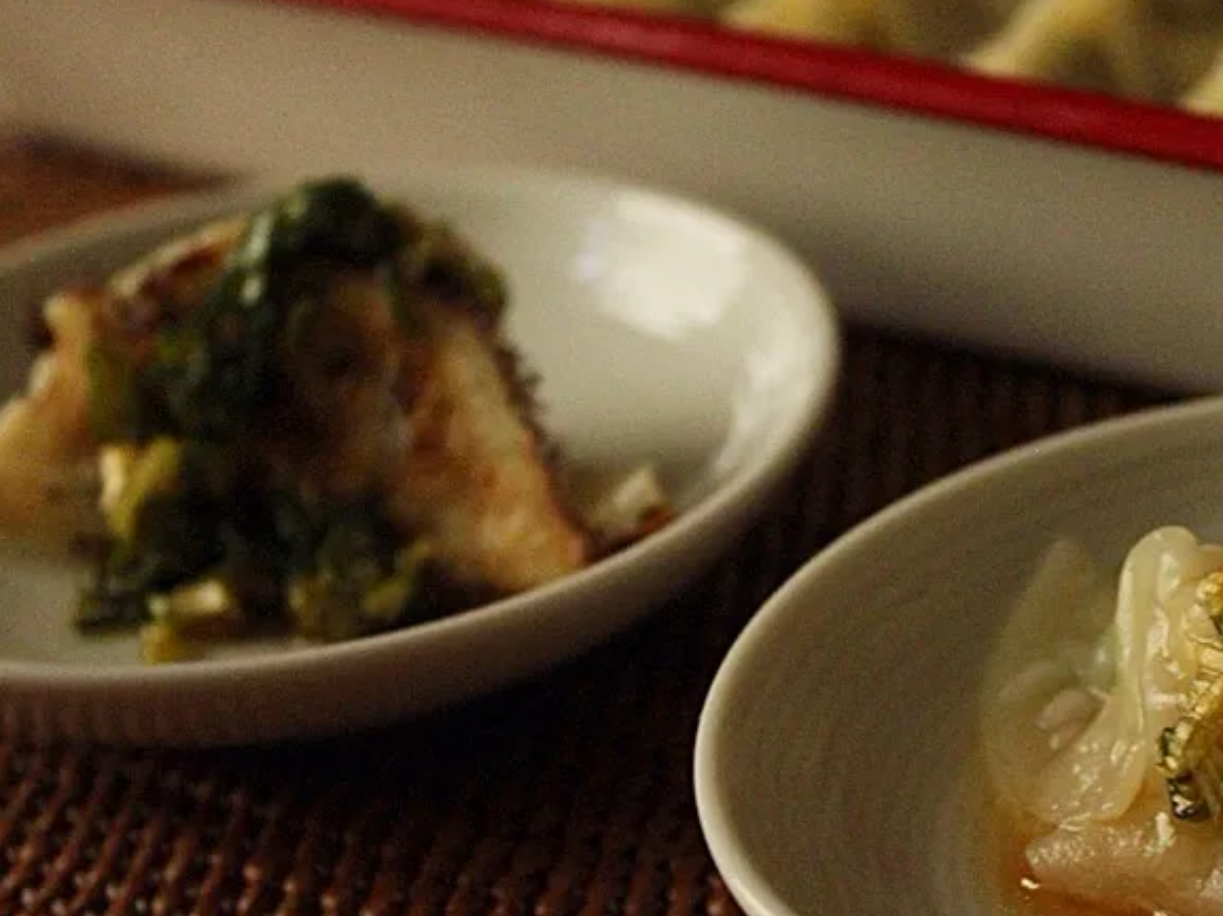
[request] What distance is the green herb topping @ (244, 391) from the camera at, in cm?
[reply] about 36 centimetres
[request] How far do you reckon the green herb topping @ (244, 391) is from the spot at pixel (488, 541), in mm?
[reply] about 34 millimetres
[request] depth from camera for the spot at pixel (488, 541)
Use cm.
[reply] about 35 centimetres
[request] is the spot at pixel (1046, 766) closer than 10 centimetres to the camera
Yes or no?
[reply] no
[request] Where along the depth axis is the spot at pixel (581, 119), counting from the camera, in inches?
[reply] about 16 inches
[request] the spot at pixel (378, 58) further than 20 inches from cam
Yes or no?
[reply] no
